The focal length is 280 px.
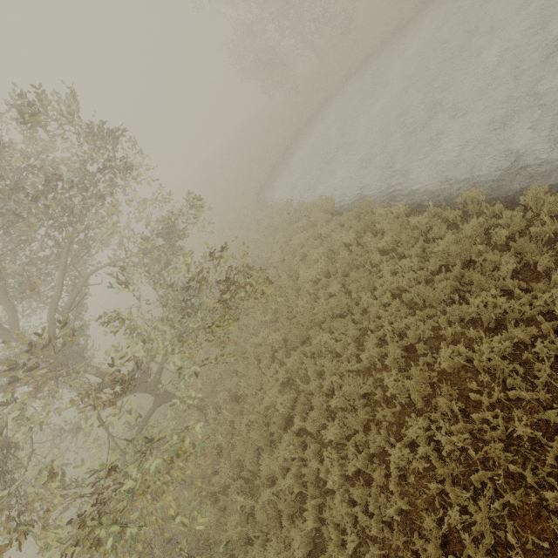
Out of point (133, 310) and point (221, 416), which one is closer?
point (221, 416)

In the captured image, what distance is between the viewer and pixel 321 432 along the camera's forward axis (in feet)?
23.0

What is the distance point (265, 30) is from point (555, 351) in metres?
28.8

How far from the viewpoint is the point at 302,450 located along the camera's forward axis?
7.07m

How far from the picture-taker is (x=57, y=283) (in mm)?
7641

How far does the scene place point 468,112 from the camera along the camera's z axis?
1031cm

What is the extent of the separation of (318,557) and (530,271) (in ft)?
23.9

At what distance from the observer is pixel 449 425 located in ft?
17.6

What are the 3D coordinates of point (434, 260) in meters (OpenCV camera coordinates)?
(4.00, -0.48, 7.18)

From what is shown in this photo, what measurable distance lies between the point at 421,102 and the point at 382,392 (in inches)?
517

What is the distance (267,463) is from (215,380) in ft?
13.5

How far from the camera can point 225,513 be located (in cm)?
752

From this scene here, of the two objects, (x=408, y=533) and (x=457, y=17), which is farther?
(x=457, y=17)

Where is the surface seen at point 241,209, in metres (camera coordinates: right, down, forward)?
(-2.53, -4.73, 19.05)

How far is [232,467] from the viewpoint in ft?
25.5

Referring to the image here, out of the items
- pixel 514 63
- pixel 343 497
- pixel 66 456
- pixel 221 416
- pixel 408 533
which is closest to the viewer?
pixel 408 533

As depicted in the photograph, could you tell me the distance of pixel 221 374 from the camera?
10.9m

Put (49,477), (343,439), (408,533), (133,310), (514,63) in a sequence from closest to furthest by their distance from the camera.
1. (49,477)
2. (408,533)
3. (343,439)
4. (514,63)
5. (133,310)

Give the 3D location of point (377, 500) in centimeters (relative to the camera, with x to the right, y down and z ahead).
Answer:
(188, 422, 531)

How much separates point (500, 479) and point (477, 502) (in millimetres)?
546

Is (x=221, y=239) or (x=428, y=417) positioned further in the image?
(x=221, y=239)

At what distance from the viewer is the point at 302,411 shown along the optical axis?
297 inches

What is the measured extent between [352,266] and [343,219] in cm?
254
